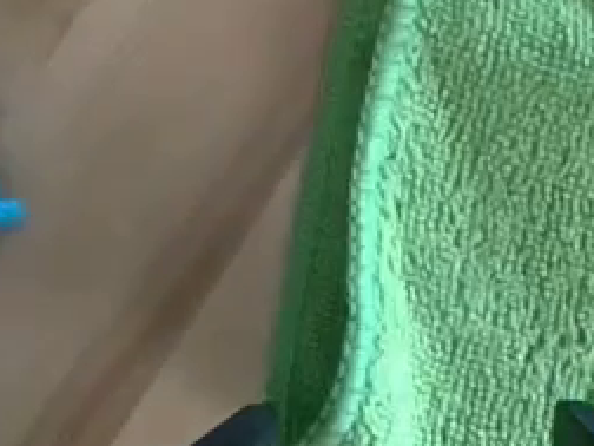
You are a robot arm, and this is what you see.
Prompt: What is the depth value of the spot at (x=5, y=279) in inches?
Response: About 4.7 in.

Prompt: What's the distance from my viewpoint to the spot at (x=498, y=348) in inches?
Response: About 5.1 in.

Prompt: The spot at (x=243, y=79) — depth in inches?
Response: About 5.0 in.

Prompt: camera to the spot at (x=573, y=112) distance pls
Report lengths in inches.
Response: About 5.3 in.

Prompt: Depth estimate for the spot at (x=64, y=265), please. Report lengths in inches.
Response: About 4.8 in.

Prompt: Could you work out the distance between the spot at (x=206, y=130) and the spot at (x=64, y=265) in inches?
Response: About 1.2 in.

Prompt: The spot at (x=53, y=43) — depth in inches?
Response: About 5.0 in.

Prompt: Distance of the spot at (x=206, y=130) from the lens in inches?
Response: About 5.0 in.

